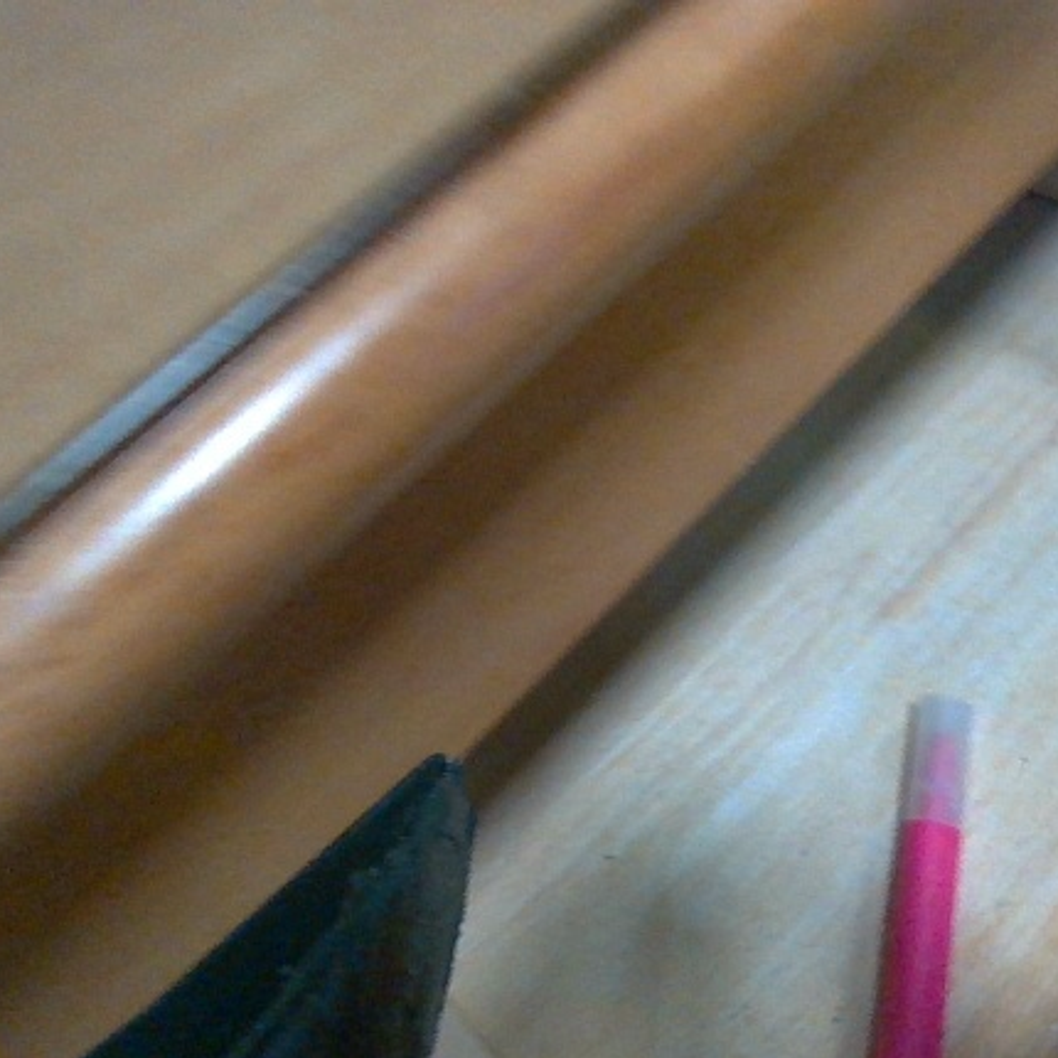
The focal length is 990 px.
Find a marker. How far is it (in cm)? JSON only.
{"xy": [916, 973], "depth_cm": 23.5}
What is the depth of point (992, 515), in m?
0.308
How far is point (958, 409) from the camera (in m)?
0.332
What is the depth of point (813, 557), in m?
0.315
